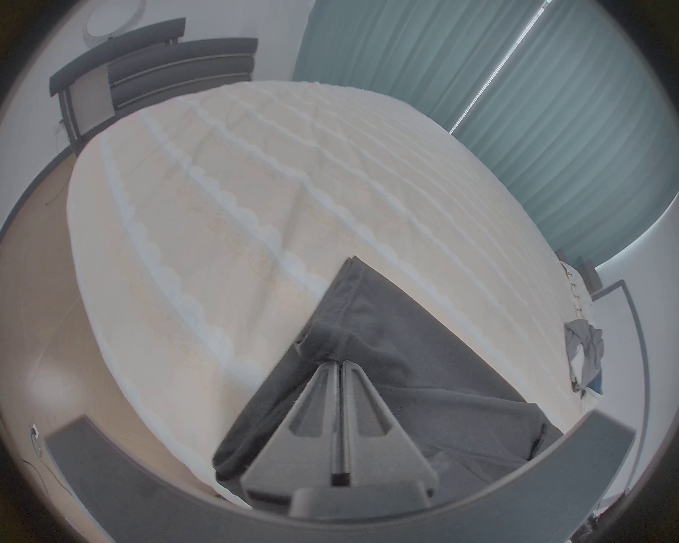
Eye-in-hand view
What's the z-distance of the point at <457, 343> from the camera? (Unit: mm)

149 millimeters

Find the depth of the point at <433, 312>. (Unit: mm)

164 millimeters

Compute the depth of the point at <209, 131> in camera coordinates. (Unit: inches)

6.7 inches

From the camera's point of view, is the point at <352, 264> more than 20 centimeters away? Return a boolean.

False

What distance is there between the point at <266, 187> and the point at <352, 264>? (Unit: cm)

11.1 centimeters

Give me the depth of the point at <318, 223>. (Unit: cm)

16.2 centimeters

